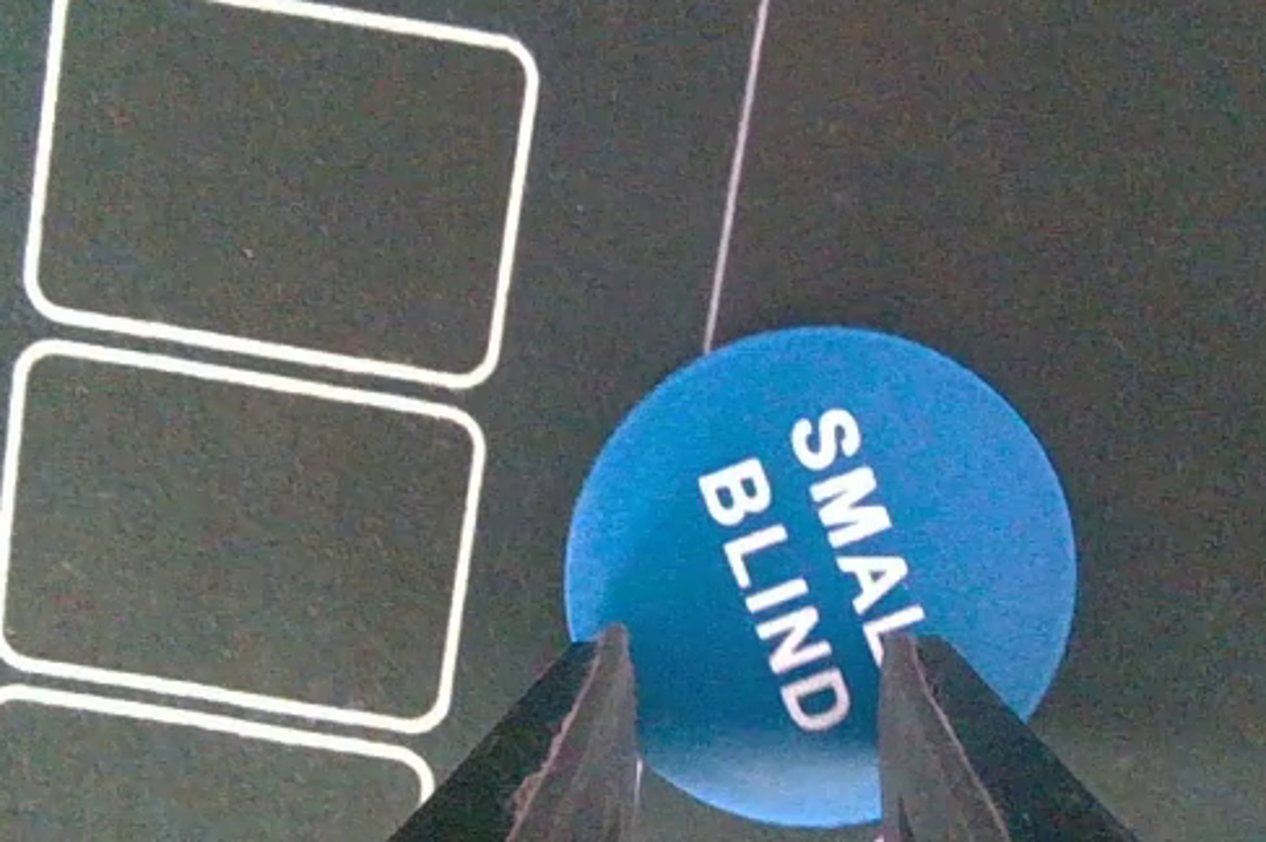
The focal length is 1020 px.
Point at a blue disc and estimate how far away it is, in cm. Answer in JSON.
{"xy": [817, 497], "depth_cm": 9.1}
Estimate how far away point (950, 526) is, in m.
0.092
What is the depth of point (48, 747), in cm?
10.1
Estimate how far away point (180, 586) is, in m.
0.099
